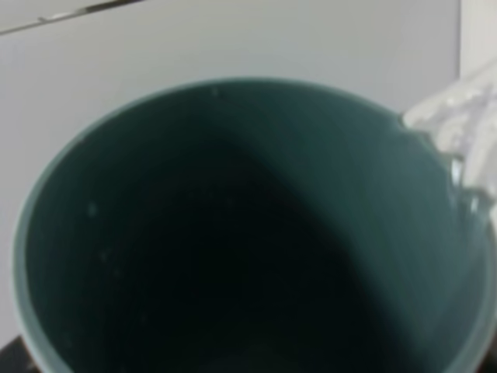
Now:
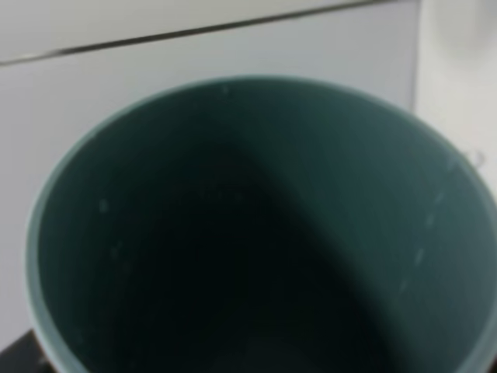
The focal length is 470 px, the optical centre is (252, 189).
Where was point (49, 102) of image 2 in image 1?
[90, 63]
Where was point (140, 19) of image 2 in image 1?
out of view
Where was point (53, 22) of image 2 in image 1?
out of view
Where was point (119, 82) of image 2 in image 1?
[157, 38]
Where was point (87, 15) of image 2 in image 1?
out of view
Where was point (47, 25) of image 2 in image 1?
out of view
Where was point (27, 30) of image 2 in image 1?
out of view
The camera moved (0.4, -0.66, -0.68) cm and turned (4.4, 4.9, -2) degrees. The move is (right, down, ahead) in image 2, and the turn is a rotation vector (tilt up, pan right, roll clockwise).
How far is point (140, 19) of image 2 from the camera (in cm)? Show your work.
In image 1: out of view, so can't triangulate
Estimated depth: about 35.4 cm
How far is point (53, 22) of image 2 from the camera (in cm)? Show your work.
In image 1: out of view, so can't triangulate
Estimated depth: about 34.8 cm
